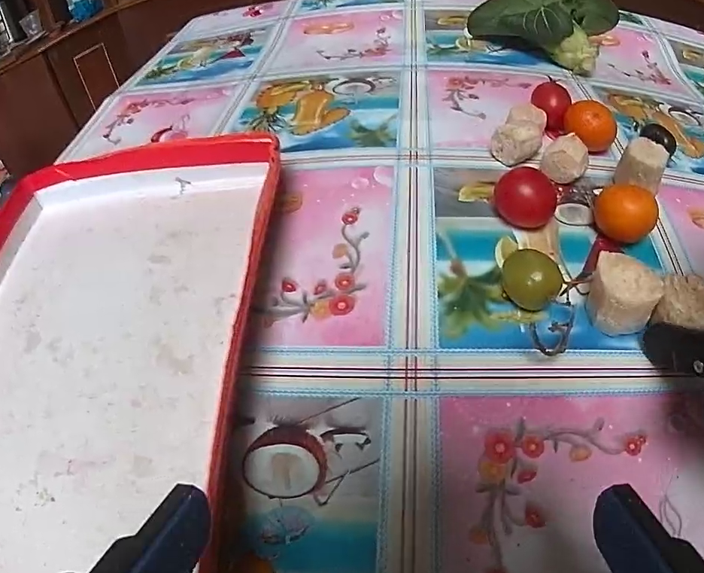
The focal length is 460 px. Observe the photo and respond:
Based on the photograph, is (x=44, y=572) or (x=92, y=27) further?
(x=92, y=27)

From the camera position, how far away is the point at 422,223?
23.7 centimetres

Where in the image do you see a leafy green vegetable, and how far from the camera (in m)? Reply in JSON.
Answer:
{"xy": [547, 19], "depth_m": 0.335}

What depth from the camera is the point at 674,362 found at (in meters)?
0.15

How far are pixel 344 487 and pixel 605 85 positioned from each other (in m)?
0.39

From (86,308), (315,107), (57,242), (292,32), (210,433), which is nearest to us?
(210,433)

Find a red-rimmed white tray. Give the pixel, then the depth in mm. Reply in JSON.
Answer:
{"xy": [92, 362], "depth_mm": 197}

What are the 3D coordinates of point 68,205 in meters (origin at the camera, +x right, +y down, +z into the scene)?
(-0.200, -0.064, 0.280)

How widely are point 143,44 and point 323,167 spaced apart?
1256 millimetres

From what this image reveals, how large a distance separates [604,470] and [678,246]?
14.6 centimetres

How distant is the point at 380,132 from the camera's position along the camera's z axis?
29.8 cm

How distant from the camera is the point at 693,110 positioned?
318 mm

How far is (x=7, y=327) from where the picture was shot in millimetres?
219

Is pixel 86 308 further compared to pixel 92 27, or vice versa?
pixel 92 27

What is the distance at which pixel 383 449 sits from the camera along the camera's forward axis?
162 mm

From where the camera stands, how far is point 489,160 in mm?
268

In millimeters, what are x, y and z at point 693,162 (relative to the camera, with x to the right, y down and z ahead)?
(245, -103, 264)

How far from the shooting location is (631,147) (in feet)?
0.71

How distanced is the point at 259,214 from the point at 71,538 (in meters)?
0.16
